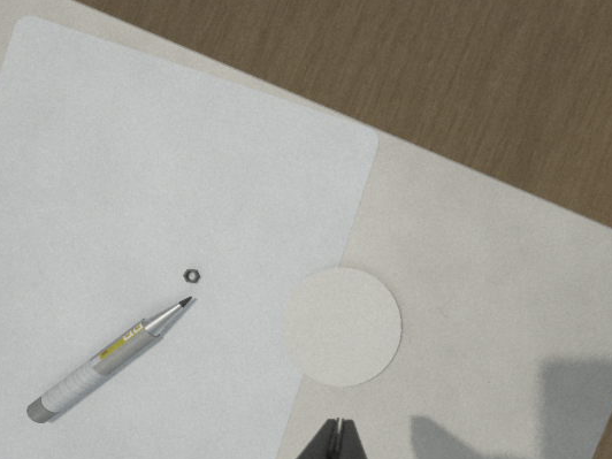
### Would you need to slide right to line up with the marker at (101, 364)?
No

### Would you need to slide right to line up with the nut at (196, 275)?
No

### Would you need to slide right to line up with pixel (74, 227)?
No

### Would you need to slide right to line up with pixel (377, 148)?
Yes

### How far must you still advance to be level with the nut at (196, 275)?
Around 14.2cm

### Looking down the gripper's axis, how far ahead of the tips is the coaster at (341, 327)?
Around 14.6cm

